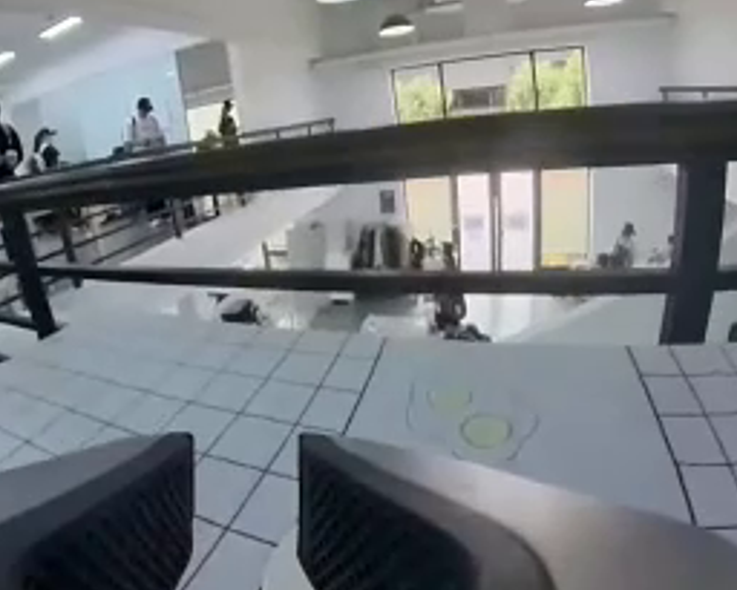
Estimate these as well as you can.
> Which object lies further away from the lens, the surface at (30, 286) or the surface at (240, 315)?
The surface at (240, 315)
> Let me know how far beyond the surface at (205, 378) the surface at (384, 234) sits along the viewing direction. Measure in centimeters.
672.0 cm
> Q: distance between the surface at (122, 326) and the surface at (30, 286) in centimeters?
55.4 cm
